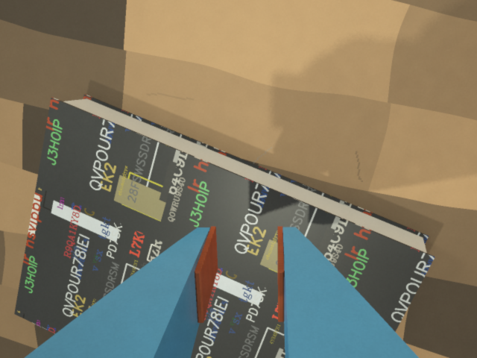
Input: How far is the book displaced sideways from the gripper fingers? Answer in a sentence.
Output: Seen from the wrist camera, the book is offset from the fingertips by 3.4 centimeters left.
Input: Estimate how far from the lens the spot at <10, 268> is. Answer in a sentence.
Output: The distance between the lens and the spot at <10, 268> is 24.2 centimeters.
Input: Need depth of the book from the camera. Answer in a sentence.
Output: In camera coordinates, the book has a depth of 18.2 centimeters.
